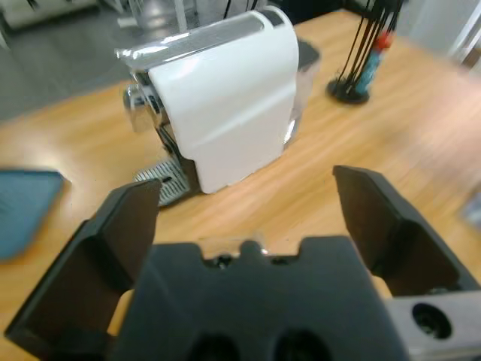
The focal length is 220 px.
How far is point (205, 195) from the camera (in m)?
0.392
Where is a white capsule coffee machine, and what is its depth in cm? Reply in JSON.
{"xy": [222, 88], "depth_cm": 25.1}
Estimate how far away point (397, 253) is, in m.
0.077
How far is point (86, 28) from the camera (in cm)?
236.0
